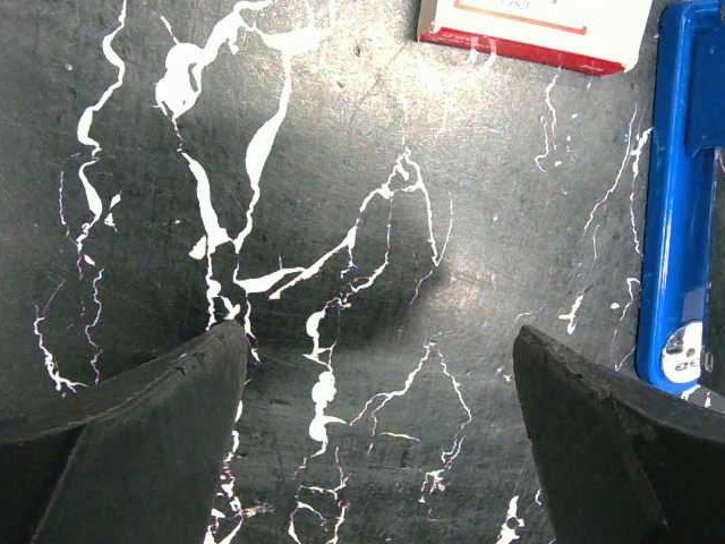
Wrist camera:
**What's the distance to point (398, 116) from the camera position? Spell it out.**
Sixteen centimetres.

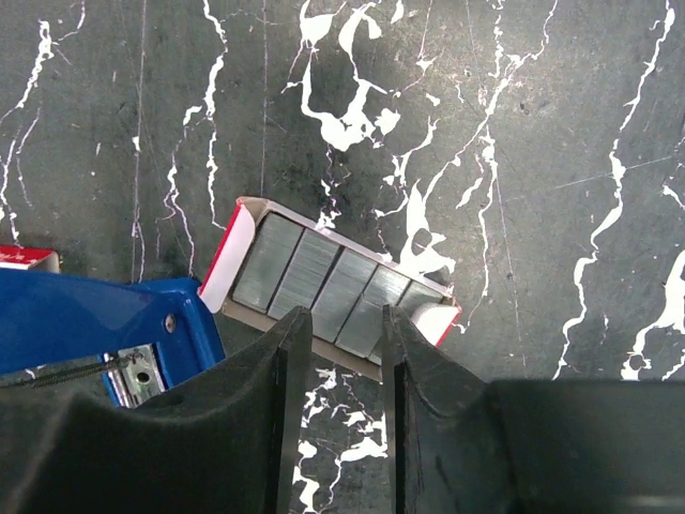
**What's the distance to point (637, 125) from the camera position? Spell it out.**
Fourteen centimetres.

